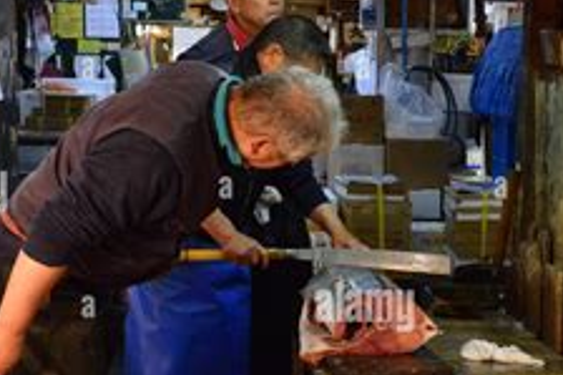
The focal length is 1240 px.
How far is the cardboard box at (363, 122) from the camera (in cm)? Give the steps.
Edge pixels: (363, 95), (363, 144)
True size ≈ 31.8 cm
Size in the image = 144 − 95 = 49 px
Distance = focal length × true size ÷ size in the image = 1240 × 31.8 ÷ 49 = 804.7 cm
